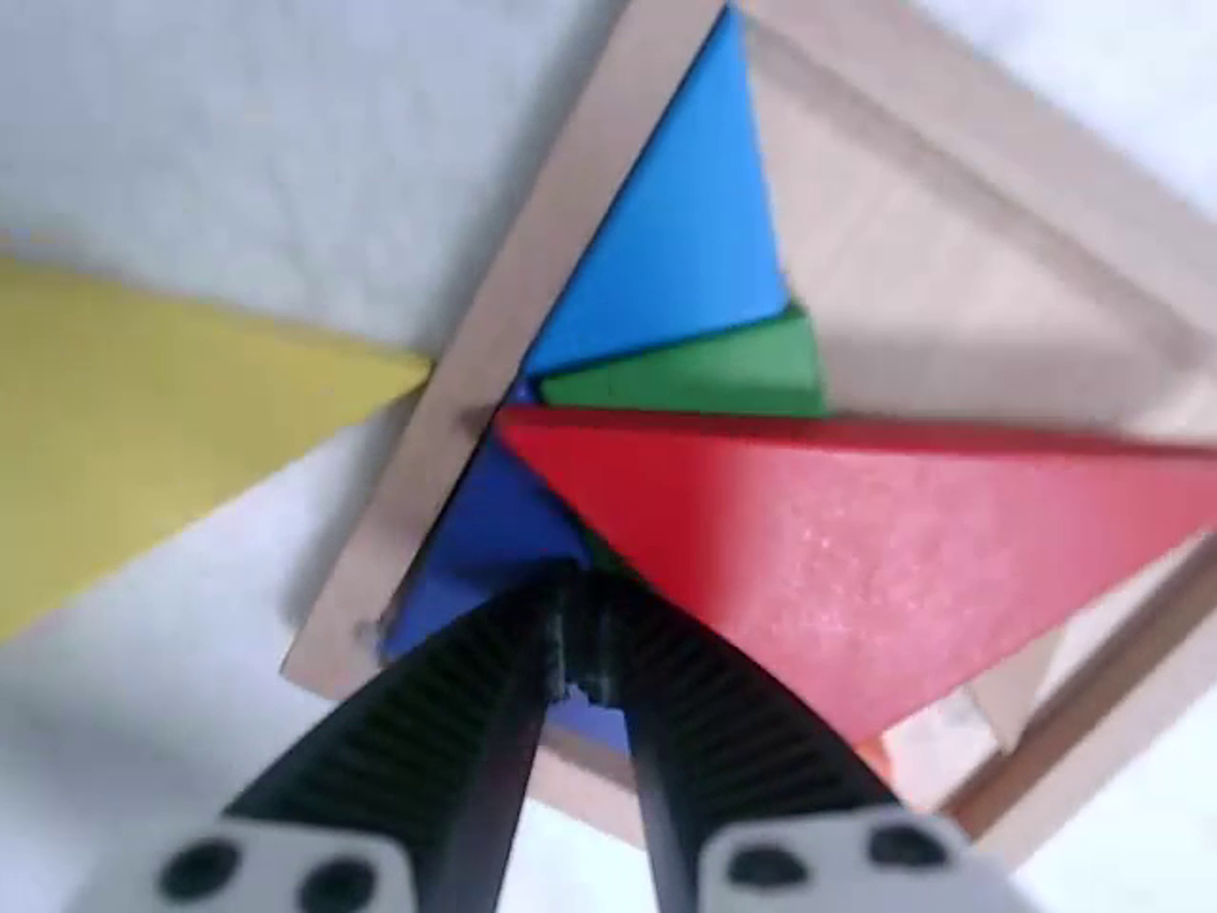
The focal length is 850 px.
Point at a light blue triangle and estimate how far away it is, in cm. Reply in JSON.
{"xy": [683, 229], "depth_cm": 10.2}
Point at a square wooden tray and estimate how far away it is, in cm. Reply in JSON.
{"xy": [540, 267], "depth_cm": 10.5}
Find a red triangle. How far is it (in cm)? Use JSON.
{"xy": [875, 552], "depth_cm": 10.7}
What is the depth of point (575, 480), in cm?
10.5
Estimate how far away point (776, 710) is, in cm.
9.3
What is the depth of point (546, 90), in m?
0.10
